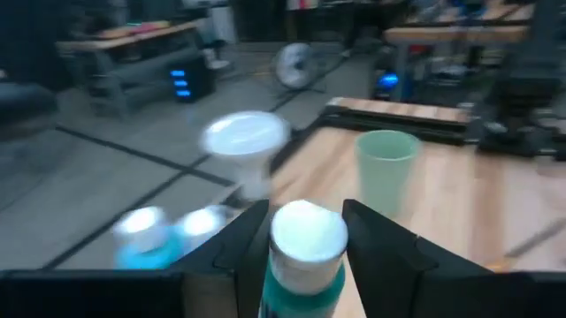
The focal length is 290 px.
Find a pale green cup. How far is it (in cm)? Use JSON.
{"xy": [386, 147], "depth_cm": 40.8}
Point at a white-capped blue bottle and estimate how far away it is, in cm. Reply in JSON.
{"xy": [150, 250], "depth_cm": 21.3}
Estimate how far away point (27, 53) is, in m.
3.42
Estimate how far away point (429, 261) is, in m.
0.06
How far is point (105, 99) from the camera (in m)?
3.21
